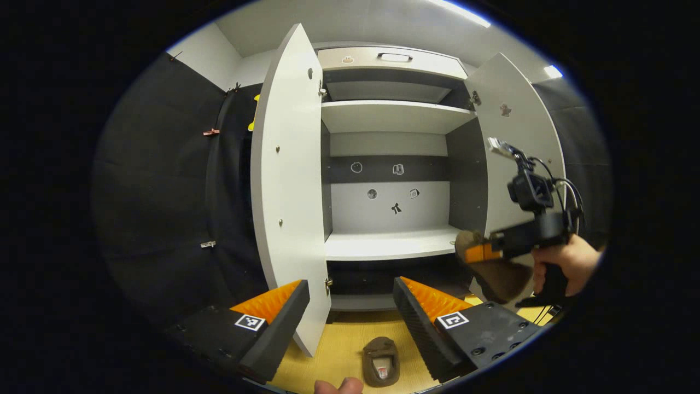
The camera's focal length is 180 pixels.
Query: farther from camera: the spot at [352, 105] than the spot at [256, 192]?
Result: Yes.
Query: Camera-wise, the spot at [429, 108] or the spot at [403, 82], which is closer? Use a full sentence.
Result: Of the two, the spot at [429, 108] and the spot at [403, 82], the one nearest the camera is the spot at [429, 108].
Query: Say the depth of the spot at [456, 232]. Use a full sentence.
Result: The camera depth at the spot at [456, 232] is 55 centimetres.
